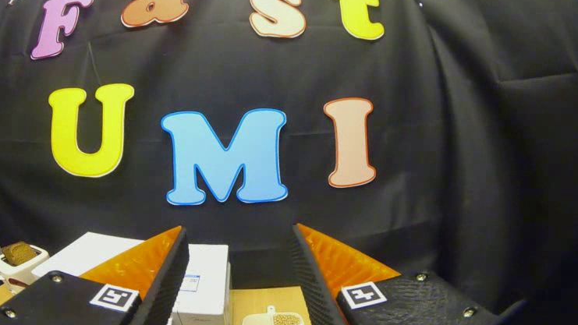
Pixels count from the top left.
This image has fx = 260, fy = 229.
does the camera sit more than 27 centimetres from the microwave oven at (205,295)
Yes.
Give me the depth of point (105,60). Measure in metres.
It's 0.504 metres away.
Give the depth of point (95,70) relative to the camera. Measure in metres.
0.501 metres or so.
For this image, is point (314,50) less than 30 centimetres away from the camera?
No.
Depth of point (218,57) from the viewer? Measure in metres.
It's roughly 0.595 metres from the lens.
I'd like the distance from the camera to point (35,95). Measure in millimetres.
Its depth is about 449 millimetres.
